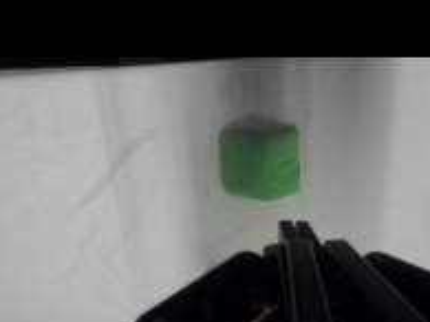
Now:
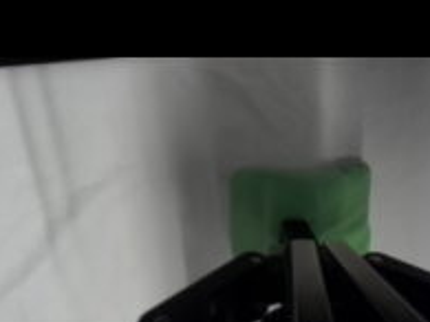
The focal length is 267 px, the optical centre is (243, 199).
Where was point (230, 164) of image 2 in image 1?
[217, 129]
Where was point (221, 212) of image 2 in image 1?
[211, 159]
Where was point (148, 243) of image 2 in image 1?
[168, 176]
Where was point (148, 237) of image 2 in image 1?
[168, 172]
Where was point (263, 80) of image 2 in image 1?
[237, 81]
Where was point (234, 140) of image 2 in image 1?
[220, 115]
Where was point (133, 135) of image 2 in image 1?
[161, 111]
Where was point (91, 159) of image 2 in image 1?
[136, 124]
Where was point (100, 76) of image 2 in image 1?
[143, 76]
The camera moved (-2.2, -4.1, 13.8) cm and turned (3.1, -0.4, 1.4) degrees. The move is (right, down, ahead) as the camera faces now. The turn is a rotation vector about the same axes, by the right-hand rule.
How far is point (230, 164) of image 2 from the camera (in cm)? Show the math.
Match in image 1: (217, 129)
Lens distortion: small
With the camera's turn undone = (217, 129) rotated by (-3.1, 0.4, -1.4) degrees = (218, 145)
Disparity in y = 145 - 164 = -19 px
Pixels from centre = 145 - 199 = -54 px
Depth = (focal length * move down - pixels from centre * move ahead) / disparity = (267 * (-4.1) - (-54) * 13.8) / (-19) = (-1094.7 - (-745.2)) / (-19) = -349.5 / (-19) = 18.4 cm
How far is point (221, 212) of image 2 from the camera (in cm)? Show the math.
Match in image 1: (211, 159)
Lens distortion: small
With the camera's turn undone = (211, 159) rotated by (-3.1, 0.4, -1.4) degrees = (212, 174)
Disparity in y = 174 - 212 = -38 px
Pixels from centre = 174 - 199 = -25 px
Depth = (focal length * move down - pixels from centre * move ahead) / disparity = (267 * (-4.1) - (-25) * 13.8) / (-38) = (-1094.7 - (-345)) / (-38) = -749.7 / (-38) = 19.7 cm
